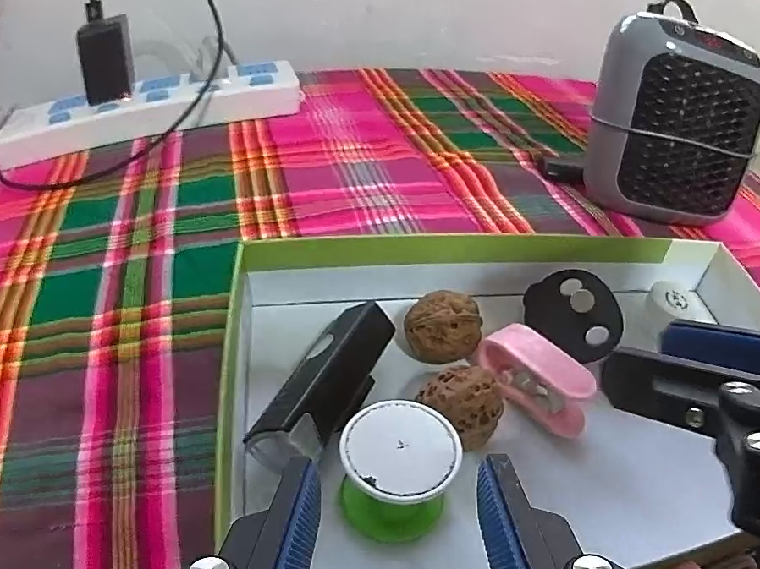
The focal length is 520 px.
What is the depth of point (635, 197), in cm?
28.9
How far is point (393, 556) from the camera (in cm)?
15.1
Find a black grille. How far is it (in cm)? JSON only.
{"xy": [686, 100], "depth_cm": 24.6}
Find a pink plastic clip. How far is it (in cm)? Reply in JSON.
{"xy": [541, 378], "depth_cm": 17.8}
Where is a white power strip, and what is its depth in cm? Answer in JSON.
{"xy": [61, 127], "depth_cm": 31.1}
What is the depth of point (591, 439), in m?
0.188
